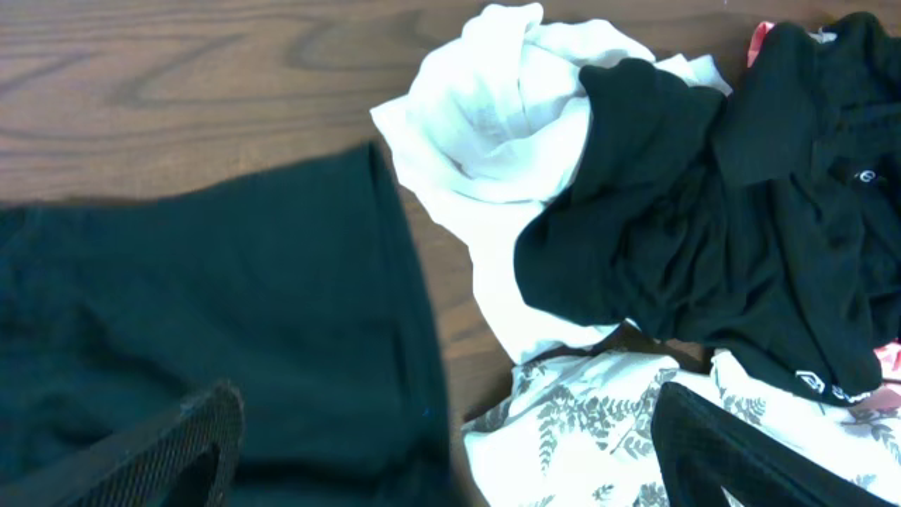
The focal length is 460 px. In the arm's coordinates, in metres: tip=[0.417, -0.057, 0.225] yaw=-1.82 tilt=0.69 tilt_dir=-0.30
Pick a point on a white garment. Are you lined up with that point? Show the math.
White garment: at (492, 97)
Where the gripper would land, going straight down: (431, 386)
Gap right in the image ≈ 0.036 m
Gap up in the image ≈ 0.190 m
Image right, in the arm's axes = (cos(yaw), sin(yaw)) = (cos(-1.82), sin(-1.82)) = (-0.247, -0.969)
Image up, in the arm's axes = (-sin(yaw), cos(yaw)) = (0.969, -0.247)
Move = gap right * image right + gap up * image up = 0.036 * (-0.247, -0.969) + 0.190 * (0.969, -0.247) = (0.175, -0.082) m
Goal = tip + move = (0.417, -0.057) + (0.175, -0.082) = (0.592, -0.139) m
Length of the move = sqrt(0.175^2 + (-0.082)^2) = 0.193 m
Lined up (within 0.02 m)? 0.193 >= 0.02, so no
